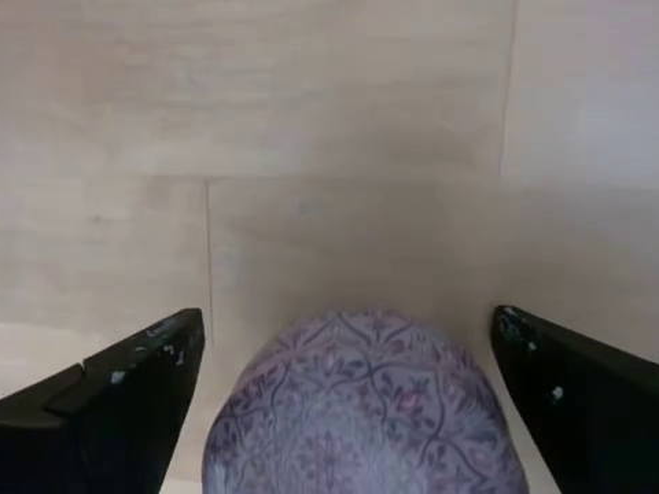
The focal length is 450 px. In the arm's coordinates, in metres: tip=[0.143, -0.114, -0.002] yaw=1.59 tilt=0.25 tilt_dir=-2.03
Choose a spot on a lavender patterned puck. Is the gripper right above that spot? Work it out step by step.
Lavender patterned puck: at (363, 404)
Spot straight below the gripper: (345, 325)
Offset right in the image ≈ 0.008 m
Offset up in the image ≈ 0.002 m
Image right, in the arm's axes = (cos(yaw), sin(yaw)) = (cos(1.59), sin(1.59)) = (-0.019, 1.000)
Image up, in the arm's axes = (-sin(yaw), cos(yaw)) = (-1.000, -0.019)
Move = offset right × image right + offset up × image up = 0.008 × (-0.019, 1.000) + 0.002 × (-1.000, -0.019) = (-0.002, 0.008) m
Target = tip + move = (0.143, -0.114) + (-0.002, 0.008) = (0.141, -0.106) m
Distance to move = √((-0.002)² + 0.008²) = 0.008 m
Lined up (within 0.02 m)? 0.008 < 0.02, so yes
